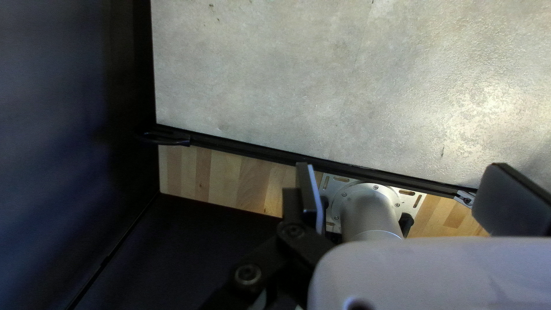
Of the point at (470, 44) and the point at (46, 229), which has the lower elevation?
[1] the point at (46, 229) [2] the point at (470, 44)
[2] the point at (470, 44)

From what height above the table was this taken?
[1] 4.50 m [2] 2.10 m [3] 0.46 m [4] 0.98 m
[3] 0.46 m

